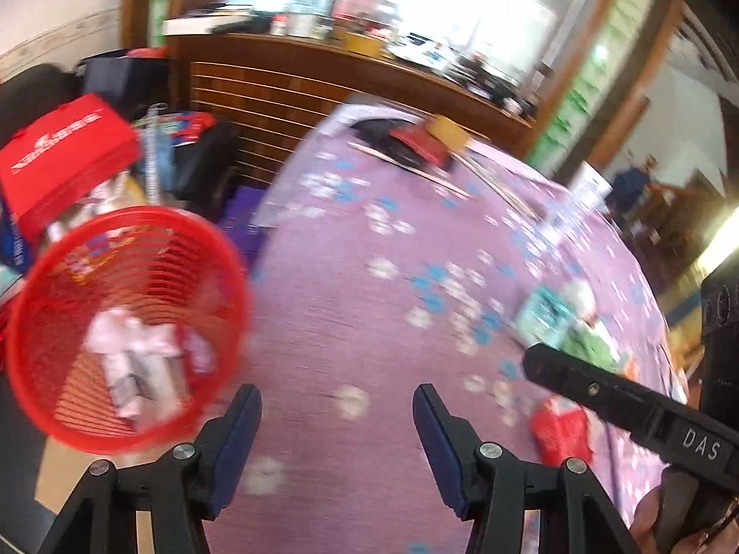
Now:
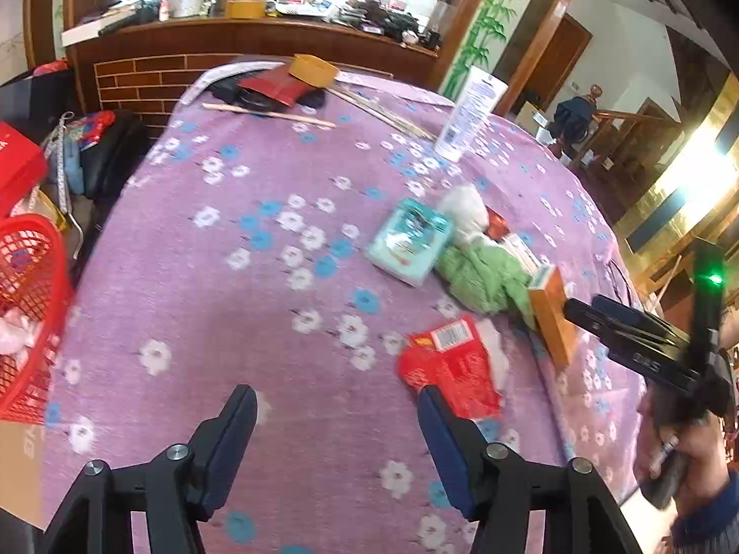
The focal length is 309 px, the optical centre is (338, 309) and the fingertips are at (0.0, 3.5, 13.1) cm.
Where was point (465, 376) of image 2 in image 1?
[569, 436]
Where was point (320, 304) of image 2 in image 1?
[481, 368]
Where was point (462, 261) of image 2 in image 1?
[576, 345]
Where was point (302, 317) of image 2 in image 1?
[471, 379]
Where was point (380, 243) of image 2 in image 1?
[524, 323]
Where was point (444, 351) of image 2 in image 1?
[559, 415]
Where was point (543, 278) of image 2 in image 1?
[625, 362]
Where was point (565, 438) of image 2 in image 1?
[618, 489]
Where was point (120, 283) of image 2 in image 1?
[310, 321]
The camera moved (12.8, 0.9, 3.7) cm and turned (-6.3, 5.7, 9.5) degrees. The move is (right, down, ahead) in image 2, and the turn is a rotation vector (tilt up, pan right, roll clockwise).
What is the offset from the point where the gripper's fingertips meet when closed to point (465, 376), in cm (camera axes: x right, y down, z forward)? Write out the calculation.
In image 1: (569, 436)
Lens distortion: too large to triangulate
Estimated depth: about 22.8 cm
Right of the camera: about 10.2 cm
Down from the camera: about 5.4 cm
From the fingertips = (right, down, depth) - fingertips = (10.2, 5.4, 22.8) - (0.0, 3.5, 13.1) = (10.2, 1.9, 9.7) cm
Between the fingers? no
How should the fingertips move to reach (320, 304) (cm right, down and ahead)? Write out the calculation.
In image 1: (481, 368)
Lens distortion: too large to triangulate
Estimated depth: about 24.4 cm
Right of the camera = (x - centre x) * depth / focal length = (320 - 338) * 24.4 / 309 = -1.4 cm
Down from the camera = (y - centre y) * depth / focal length = (304 - 309) * 24.4 / 309 = -0.4 cm
From the fingertips = (right, down, depth) - fingertips = (-1.4, -0.4, 24.4) - (0.0, 3.5, 13.1) = (-1.4, -3.9, 11.3) cm
Between the fingers? no
